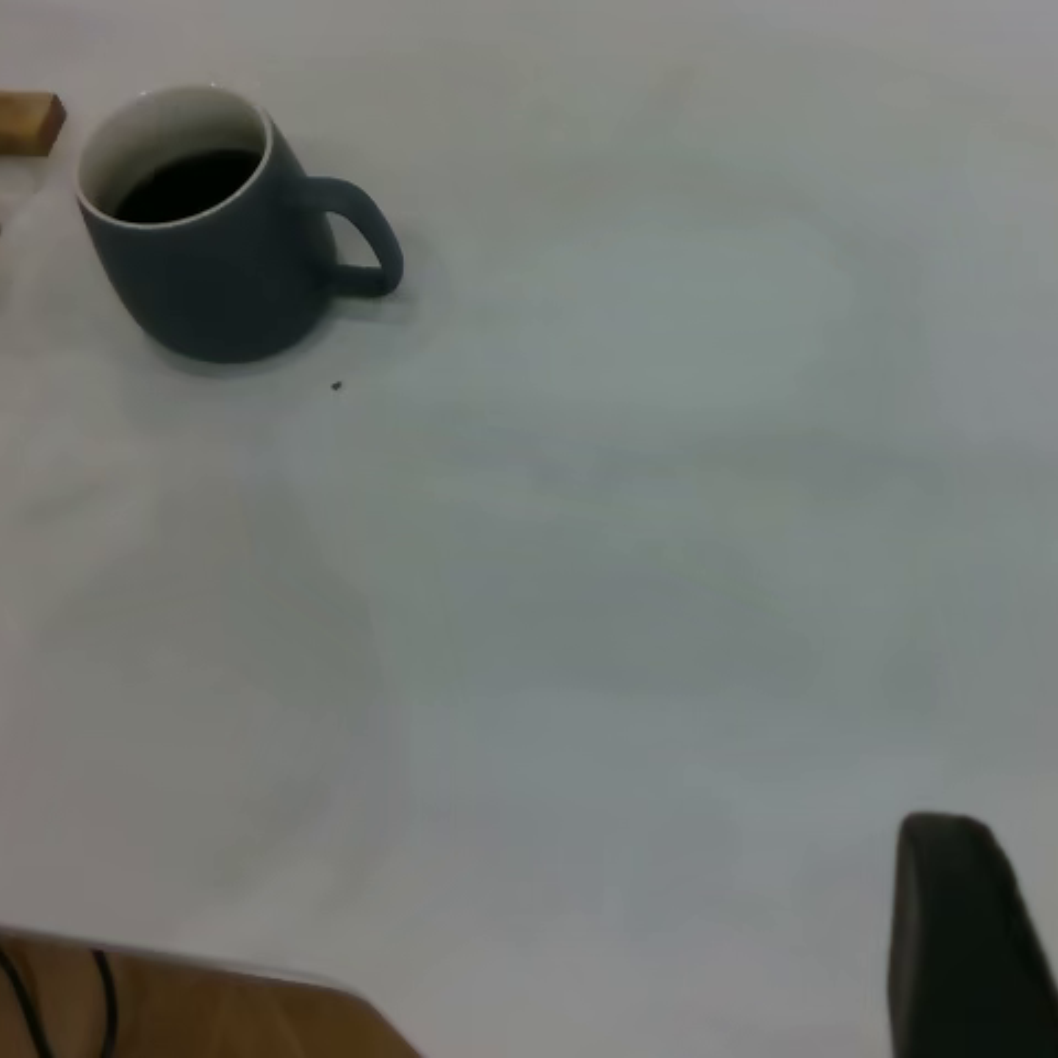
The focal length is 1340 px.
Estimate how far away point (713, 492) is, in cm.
56.1
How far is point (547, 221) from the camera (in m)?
0.639
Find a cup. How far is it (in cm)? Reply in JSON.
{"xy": [219, 254], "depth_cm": 54.6}
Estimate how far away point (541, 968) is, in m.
0.469
